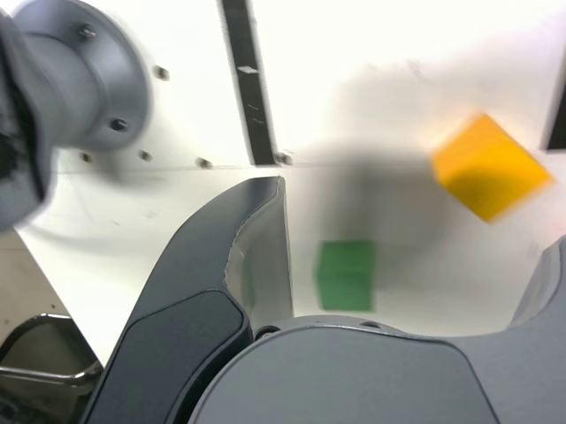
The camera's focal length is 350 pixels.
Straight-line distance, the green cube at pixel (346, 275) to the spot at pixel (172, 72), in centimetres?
18.5 centimetres

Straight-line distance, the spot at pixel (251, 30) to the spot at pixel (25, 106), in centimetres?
13.4 centimetres

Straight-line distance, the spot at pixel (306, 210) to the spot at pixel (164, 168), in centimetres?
11.9 centimetres

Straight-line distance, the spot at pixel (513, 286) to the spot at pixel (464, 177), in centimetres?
13.4 centimetres

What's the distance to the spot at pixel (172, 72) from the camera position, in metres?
0.235 metres

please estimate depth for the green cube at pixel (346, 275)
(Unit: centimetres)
24.5 centimetres

